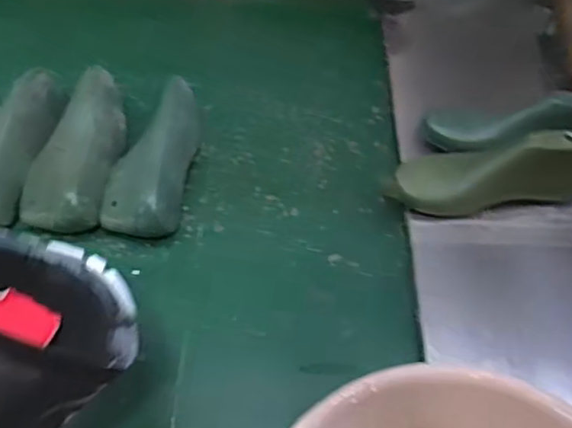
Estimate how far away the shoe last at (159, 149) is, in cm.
72.1
